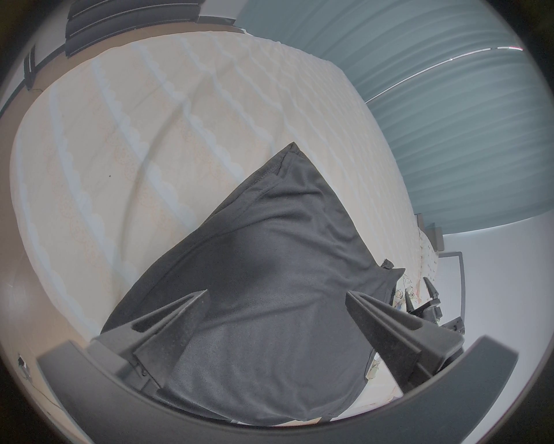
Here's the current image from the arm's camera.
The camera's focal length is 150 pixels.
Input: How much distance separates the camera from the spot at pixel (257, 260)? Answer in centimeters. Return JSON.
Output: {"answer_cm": 16.6}
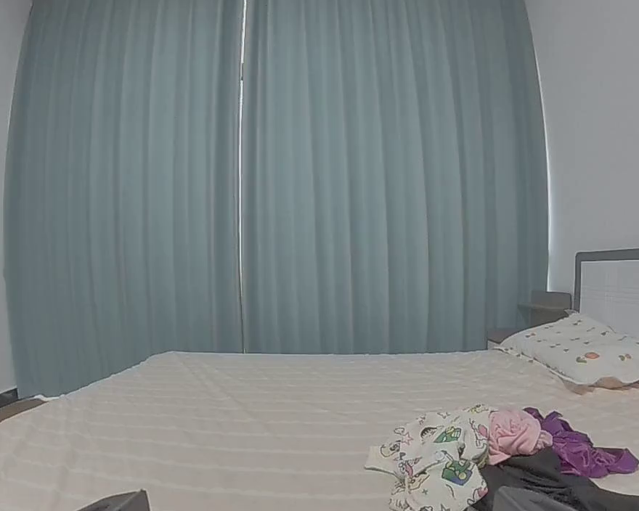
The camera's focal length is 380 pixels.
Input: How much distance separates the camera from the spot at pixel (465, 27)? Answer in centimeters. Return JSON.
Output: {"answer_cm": 200.7}
